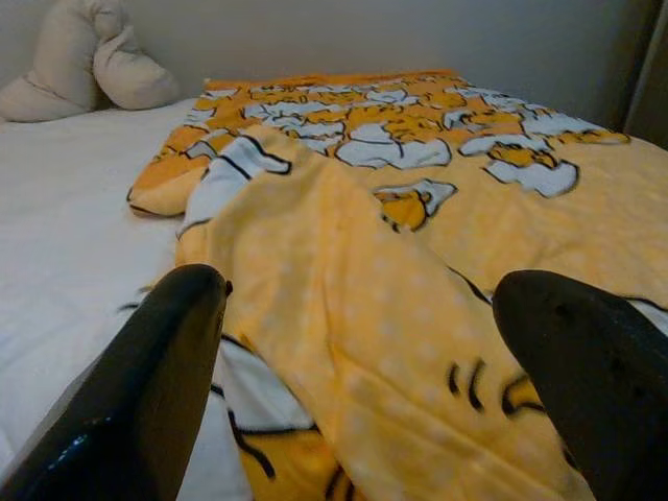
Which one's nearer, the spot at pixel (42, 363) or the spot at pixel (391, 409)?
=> spot at pixel (391, 409)
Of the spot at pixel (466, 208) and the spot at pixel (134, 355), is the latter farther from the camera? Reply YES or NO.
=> NO
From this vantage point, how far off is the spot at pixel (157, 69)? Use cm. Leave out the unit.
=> 115.7
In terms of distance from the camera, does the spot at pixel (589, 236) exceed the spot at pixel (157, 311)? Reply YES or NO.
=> YES
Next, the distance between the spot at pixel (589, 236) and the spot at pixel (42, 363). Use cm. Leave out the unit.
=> 49.3
